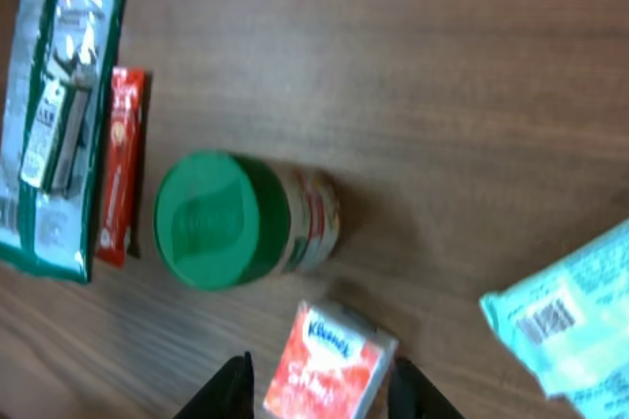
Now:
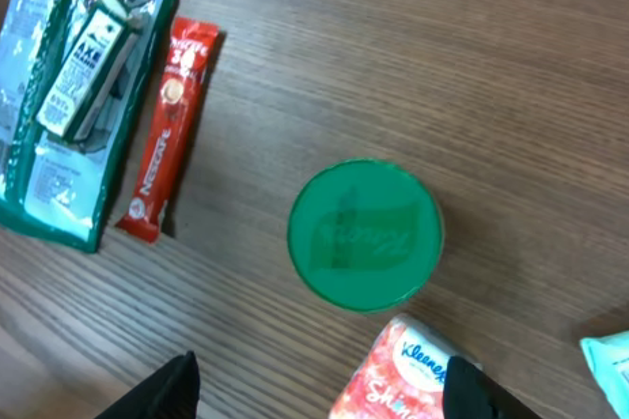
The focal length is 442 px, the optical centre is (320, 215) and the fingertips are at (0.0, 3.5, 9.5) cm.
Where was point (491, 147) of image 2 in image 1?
[371, 121]
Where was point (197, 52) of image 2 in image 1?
[131, 95]
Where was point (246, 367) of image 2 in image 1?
[206, 368]
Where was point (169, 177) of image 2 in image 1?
[125, 206]
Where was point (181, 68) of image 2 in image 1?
[122, 111]
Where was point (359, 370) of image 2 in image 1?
[282, 355]
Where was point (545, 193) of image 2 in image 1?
[428, 154]
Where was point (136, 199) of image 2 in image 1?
[104, 230]
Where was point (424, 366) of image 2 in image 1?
[329, 342]
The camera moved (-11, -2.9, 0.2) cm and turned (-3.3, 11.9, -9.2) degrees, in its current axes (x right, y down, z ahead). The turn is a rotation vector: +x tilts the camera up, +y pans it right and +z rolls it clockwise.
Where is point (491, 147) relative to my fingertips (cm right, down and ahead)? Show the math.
Match in image 1: (371, 121)
Lens distortion: small
With the camera's turn undone = (371, 121) rotated by (3.3, -11.9, 9.2) degrees = (296, 97)
Shift in x = 296 - 491 = -195 px
Pixels from centre = 296 - 320 = -24 px
Depth = (focal length · move right - pixels from centre · move ahead) / shift = (442 · (-11) - (-24) · 0.2) / (-195) = (-4862 - (-4.8)) / (-195) = -4857.2 / (-195) = 24.9 cm
Right of the camera = (x - centre x) · depth / focal length = (491 - 320) · 24.9 / 442 = 9.6 cm
Down from the camera = (y - centre y) · depth / focal length = (147 - 215) · 24.9 / 442 = -3.8 cm
From the fingertips = (right, down, depth) - fingertips = (9.6, -3.8, 24.9) - (0.0, 3.5, 9.5) = (9.6, -7.3, 15.4) cm
Would closing now pinch that exact spot? no
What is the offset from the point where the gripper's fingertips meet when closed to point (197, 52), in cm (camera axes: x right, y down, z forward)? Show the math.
Match in image 1: (131, 95)
Lens distortion: small
With the camera's turn undone = (131, 95) rotated by (3.3, -11.9, 9.2) degrees = (33, 10)
Shift in x = 33 - 197 = -164 px
Pixels from centre = 33 - 320 = -287 px
Depth = (focal length · move right - pixels from centre · move ahead) / shift = (442 · (-11) - (-287) · 0.2) / (-164) = (-4862 - (-57.4)) / (-164) = -4804.6 / (-164) = 29.3 cm
Right of the camera = (x - centre x) · depth / focal length = (197 - 320) · 29.3 / 442 = -8.2 cm
Down from the camera = (y - centre y) · depth / focal length = (52 - 215) · 29.3 / 442 = -10.8 cm
From the fingertips = (right, down, depth) - fingertips = (-8.2, -10.8, 29.3) - (0.0, 3.5, 9.5) = (-8.2, -14.3, 19.8) cm
Would closing now pinch that exact spot? no
